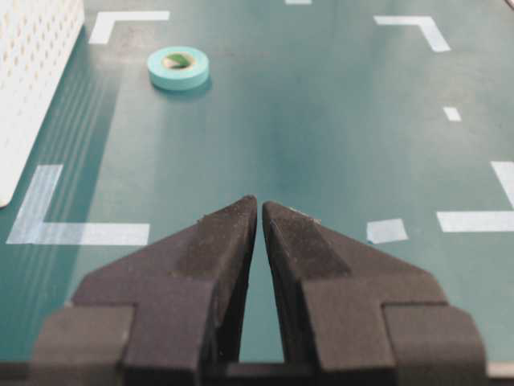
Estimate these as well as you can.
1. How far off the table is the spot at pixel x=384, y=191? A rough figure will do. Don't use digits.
Zero millimetres.
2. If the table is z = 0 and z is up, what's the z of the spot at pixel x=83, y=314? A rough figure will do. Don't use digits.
Two hundred millimetres.
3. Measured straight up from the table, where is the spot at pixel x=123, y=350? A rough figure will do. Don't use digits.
Two hundred one millimetres.
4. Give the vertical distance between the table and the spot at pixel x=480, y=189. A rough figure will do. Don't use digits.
Zero millimetres.
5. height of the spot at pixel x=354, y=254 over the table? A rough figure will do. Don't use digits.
One hundred ninety-one millimetres.
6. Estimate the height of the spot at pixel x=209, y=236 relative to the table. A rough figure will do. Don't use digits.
One hundred eighty-four millimetres.
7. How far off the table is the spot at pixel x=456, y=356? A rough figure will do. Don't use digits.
Two hundred two millimetres.
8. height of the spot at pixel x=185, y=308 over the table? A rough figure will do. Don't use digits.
Two hundred millimetres.
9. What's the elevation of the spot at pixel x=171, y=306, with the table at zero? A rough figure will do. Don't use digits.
Two hundred millimetres.
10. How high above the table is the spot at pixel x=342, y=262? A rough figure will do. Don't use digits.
One hundred ninety-four millimetres.
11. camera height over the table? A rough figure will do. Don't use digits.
Two hundred fifty-seven millimetres.
